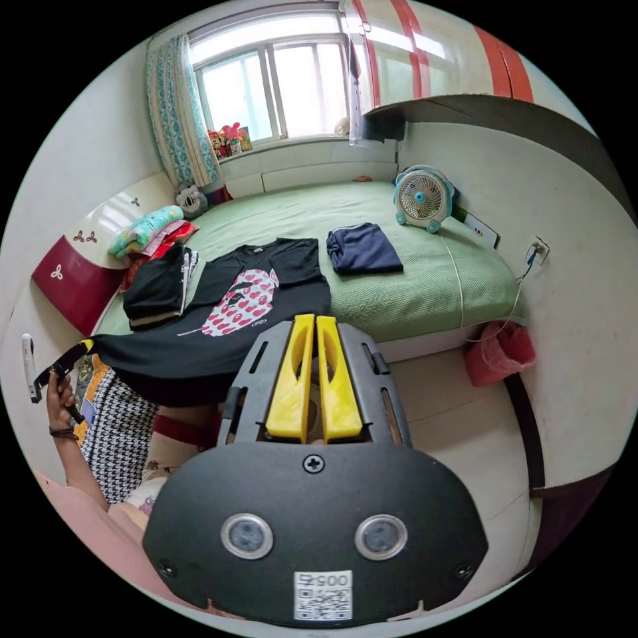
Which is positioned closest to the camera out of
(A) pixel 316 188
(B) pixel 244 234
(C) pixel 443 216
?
(C) pixel 443 216

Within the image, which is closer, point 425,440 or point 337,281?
point 337,281

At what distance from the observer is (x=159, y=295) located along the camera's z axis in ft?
1.917

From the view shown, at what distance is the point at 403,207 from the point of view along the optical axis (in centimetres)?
80.1

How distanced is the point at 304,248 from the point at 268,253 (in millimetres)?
169

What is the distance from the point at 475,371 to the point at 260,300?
112.6 cm

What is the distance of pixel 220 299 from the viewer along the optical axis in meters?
0.648

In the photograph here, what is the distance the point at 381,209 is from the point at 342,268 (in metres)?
0.716

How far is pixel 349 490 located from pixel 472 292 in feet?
2.516

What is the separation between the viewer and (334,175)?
1.589m

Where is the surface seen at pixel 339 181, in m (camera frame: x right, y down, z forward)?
(0.185, -1.460, 1.597)

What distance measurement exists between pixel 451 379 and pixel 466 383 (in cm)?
10.2

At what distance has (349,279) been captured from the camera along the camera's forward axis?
0.621 metres

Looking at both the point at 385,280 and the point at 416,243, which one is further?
the point at 416,243

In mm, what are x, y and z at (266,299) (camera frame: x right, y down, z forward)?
(-187, -82, 611)

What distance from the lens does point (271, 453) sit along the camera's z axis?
48 mm

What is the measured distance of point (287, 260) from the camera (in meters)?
0.741

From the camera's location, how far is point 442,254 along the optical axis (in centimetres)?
66.4

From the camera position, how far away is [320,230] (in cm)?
86.5

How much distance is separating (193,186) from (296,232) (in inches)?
59.72

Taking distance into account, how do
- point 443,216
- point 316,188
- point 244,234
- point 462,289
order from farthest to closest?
point 316,188, point 244,234, point 443,216, point 462,289

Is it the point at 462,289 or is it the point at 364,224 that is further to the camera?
the point at 364,224

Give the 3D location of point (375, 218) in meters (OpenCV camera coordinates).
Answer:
(0.301, -0.576, 0.911)
